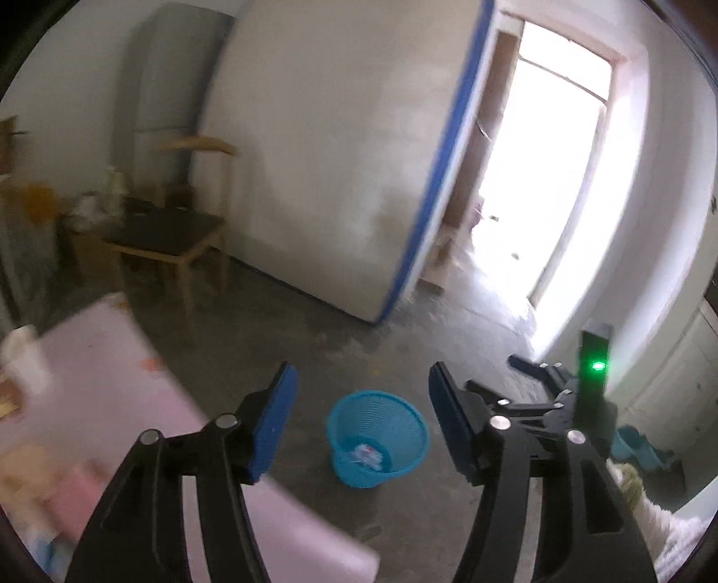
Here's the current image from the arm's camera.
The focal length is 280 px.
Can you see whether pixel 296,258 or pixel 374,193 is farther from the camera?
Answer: pixel 296,258
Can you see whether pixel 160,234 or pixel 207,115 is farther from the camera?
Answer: pixel 207,115
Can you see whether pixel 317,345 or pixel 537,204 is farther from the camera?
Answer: pixel 537,204
